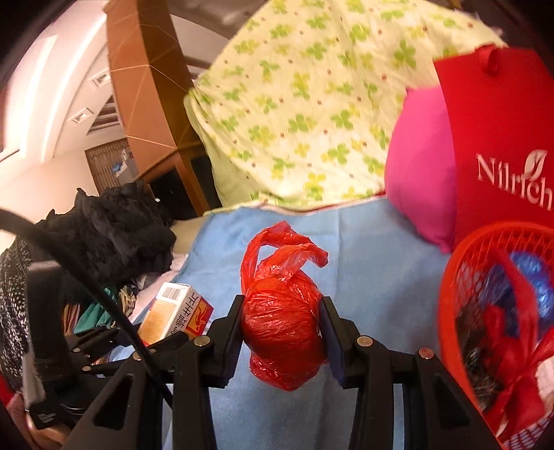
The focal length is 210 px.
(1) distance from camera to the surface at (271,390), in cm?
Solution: The camera is 22.2 centimeters from the surface at (271,390).
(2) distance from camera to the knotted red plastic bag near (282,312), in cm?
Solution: The camera is 10.0 centimeters from the knotted red plastic bag near (282,312).
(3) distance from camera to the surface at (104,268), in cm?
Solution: The camera is 54.9 centimeters from the surface at (104,268).
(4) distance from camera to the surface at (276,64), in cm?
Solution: The camera is 75.0 centimeters from the surface at (276,64).
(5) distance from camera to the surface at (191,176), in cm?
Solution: The camera is 98.9 centimeters from the surface at (191,176).
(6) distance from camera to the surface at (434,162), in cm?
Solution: The camera is 28.8 centimeters from the surface at (434,162).
